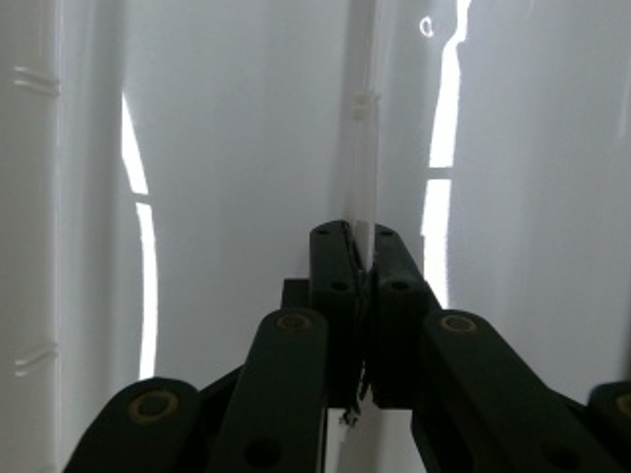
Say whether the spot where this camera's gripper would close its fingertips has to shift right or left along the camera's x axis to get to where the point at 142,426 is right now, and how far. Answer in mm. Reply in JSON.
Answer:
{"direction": "left", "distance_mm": 31}

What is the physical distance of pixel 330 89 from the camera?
0.161m

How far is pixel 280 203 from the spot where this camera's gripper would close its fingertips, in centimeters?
6.2

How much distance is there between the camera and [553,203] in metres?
0.159

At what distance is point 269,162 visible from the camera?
16.6cm

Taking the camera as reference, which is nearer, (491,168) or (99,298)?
(491,168)

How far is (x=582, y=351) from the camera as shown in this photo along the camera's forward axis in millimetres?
168

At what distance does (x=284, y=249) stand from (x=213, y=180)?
0.128 feet

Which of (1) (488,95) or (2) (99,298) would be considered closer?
(1) (488,95)

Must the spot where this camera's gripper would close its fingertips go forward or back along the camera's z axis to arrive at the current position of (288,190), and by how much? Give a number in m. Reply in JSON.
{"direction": "forward", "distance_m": 0.053}

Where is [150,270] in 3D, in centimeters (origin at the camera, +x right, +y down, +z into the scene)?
(-6.8, 1.4, 17.6)

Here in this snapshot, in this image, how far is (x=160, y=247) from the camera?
17.5 cm

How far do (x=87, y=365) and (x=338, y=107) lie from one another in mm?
151

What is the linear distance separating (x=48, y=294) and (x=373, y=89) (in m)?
0.155

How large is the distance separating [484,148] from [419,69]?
0.037m

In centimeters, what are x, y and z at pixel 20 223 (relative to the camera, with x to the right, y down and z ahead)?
(-11.4, -0.5, 16.3)

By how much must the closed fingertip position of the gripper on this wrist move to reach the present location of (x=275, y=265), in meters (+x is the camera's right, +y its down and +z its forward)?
(-0.025, 0.004, 0.057)

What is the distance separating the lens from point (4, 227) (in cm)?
15.6

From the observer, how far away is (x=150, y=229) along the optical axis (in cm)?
17.4

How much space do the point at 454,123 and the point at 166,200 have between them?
11.5 cm

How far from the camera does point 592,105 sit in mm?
151

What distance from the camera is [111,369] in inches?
7.20

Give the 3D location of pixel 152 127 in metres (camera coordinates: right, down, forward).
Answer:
(-0.064, -0.043, 0.168)

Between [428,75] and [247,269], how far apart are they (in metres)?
0.100
